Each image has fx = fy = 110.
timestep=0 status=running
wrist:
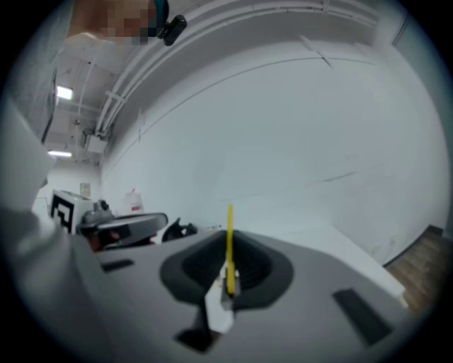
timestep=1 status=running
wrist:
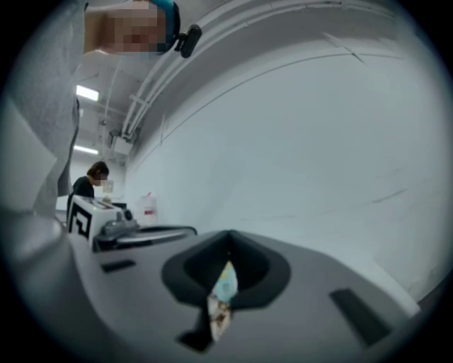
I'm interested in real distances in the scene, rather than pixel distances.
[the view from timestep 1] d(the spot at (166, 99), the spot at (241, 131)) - 222.9 centimetres.
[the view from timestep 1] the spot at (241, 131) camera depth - 68.1 centimetres.
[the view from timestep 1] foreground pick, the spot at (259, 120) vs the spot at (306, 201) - The spot at (306, 201).
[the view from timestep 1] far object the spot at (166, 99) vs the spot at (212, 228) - The spot at (166, 99).
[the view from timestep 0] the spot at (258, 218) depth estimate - 70.2 centimetres.
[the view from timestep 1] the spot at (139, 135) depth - 253.7 centimetres.
